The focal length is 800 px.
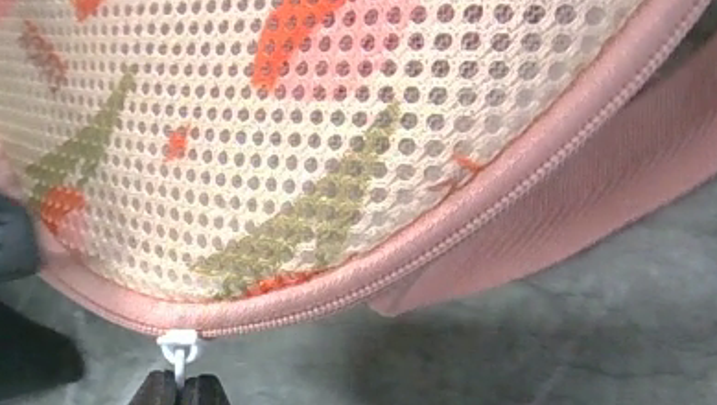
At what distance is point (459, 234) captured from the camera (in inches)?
4.54

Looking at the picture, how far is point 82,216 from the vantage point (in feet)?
0.47

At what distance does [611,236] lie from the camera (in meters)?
0.15

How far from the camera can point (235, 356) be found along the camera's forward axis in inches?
7.04

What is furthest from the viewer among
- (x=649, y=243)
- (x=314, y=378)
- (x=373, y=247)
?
(x=314, y=378)

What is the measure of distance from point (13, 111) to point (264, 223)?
6.5 cm

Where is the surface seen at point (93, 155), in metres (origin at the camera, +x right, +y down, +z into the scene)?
(-0.049, -0.009, 0.143)

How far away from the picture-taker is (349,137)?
0.397 ft

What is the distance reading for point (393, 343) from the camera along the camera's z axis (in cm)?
16.3

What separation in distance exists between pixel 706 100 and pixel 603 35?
42mm

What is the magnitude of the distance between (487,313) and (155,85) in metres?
0.07

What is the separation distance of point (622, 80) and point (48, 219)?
100 millimetres

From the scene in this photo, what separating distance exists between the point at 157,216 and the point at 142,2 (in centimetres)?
3.8

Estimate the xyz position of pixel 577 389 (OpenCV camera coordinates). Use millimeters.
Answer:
(38, 33, 146)

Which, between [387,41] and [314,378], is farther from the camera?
[314,378]

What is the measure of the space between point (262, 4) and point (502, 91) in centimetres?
4.3

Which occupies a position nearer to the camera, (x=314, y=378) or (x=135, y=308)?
(x=135, y=308)

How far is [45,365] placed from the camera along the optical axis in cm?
19.5

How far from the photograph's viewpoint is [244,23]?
132 mm

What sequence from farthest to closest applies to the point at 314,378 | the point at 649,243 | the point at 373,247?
the point at 314,378 → the point at 649,243 → the point at 373,247

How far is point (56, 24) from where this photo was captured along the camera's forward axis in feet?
0.49

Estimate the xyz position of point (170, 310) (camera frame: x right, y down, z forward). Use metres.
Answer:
(-0.032, 0.018, 0.134)

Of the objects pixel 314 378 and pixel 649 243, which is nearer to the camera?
pixel 649 243
